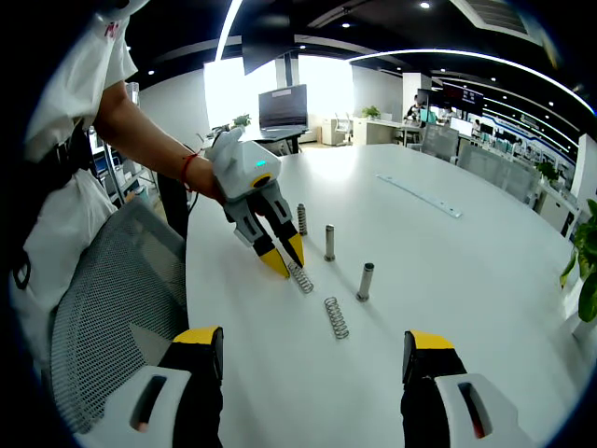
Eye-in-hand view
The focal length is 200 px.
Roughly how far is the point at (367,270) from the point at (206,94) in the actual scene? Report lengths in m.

4.35 m

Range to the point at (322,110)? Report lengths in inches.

155 in

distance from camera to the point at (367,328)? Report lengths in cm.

20 cm

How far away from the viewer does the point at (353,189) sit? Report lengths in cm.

50 cm

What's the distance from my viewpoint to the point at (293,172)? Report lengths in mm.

646 mm

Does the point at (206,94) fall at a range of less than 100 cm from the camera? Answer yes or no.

no

